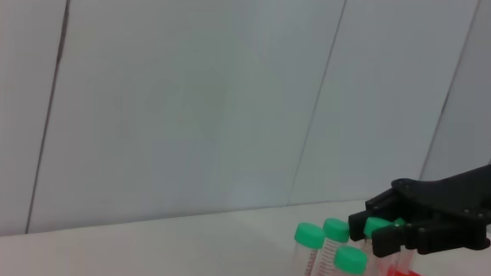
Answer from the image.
**Question:** To set a cup down right next to the test tube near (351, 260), which side of the image should it go on, right or left?
**Answer:** right

**Question:** Should someone behind the camera, looking the same way, grab the test tube with their left or right hand if they want to reach across their body?
**Answer:** left

